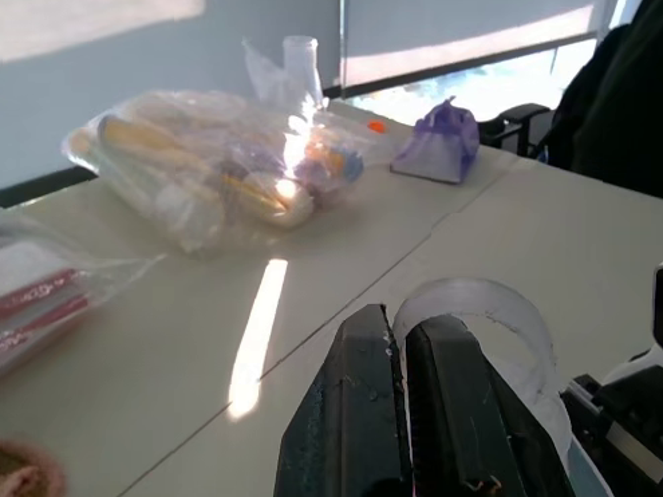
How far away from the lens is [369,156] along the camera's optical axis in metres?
0.69

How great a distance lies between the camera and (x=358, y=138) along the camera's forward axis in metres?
0.63

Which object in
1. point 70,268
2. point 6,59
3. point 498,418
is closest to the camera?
point 498,418

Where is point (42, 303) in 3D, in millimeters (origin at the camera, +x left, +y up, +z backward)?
(216, -41, -393)

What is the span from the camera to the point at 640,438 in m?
0.15

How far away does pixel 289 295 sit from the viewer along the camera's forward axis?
1.577 ft

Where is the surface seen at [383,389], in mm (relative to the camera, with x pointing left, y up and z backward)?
(-7, -19, -69)

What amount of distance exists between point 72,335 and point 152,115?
0.963 feet

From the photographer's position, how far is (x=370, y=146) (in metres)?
0.68

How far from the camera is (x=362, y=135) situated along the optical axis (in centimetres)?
69.6

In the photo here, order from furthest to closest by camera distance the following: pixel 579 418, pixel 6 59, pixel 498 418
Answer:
pixel 6 59 → pixel 579 418 → pixel 498 418

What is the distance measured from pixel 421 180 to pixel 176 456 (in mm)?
462

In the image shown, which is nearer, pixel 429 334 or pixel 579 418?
pixel 429 334

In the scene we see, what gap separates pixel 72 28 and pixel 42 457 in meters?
0.61

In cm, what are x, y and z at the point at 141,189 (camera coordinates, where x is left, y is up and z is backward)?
(19.2, 5.9, -54.0)

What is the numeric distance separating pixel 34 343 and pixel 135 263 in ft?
0.32

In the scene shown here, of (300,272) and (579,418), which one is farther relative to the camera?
(300,272)

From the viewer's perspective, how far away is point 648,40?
732 millimetres

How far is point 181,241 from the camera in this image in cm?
49.0

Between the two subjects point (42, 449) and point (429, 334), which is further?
point (42, 449)

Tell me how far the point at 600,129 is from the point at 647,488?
0.79m

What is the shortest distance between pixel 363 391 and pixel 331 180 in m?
0.52

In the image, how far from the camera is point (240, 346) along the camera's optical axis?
425mm
